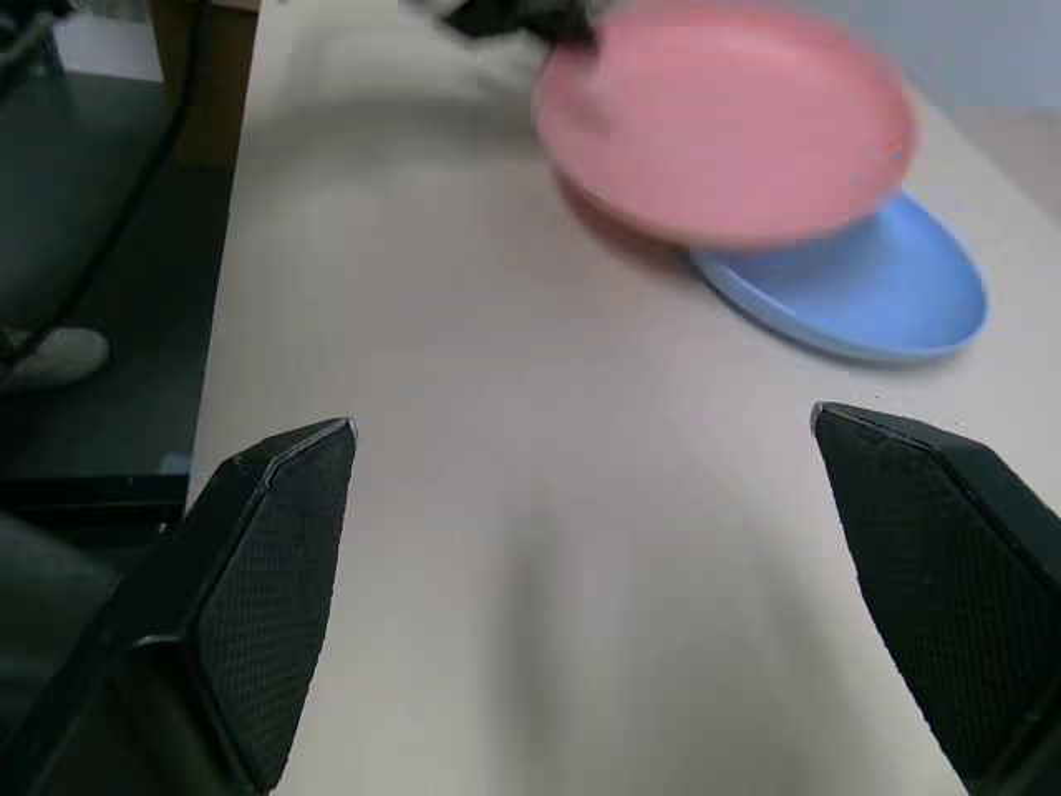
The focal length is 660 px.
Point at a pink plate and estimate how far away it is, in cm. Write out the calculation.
Location: (657, 120)
Edges: (539, 127), (914, 127)
Size in the image = 914 - 539 = 375 px
Real size ≈ 18.2 cm
Depth = focal length × real size / size in the image = 660 × 18.2 / 375 = 32.0 cm
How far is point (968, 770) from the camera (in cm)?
6.6
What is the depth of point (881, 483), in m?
0.08
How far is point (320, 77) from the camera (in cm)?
36.4
